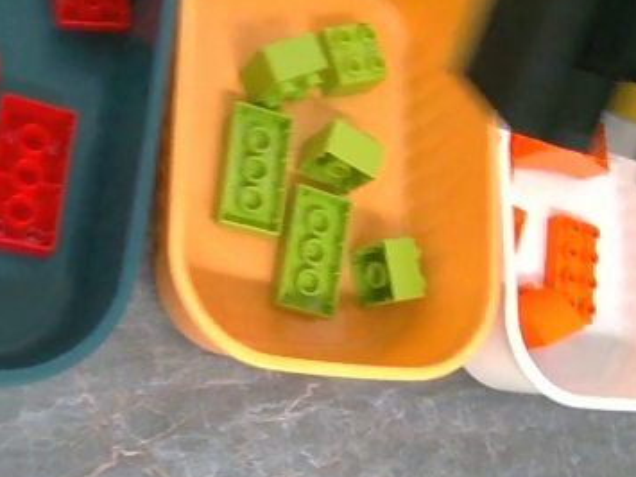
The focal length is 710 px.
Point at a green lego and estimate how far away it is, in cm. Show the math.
Pixel: (312, 239)
Endpoints: (304, 312), (323, 193)
Span in pixels = sqrt((323 - 304)^2 + (312 - 193)^2) = 121 px
True span ≈ 6.3 cm
Depth = focal length * true span / span in pixels = 710 * 6.3 / 121 = 37.0 cm
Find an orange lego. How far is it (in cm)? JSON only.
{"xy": [592, 167], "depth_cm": 42.7}
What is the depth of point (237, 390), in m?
0.351
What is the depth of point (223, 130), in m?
0.360
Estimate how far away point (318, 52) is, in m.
0.349
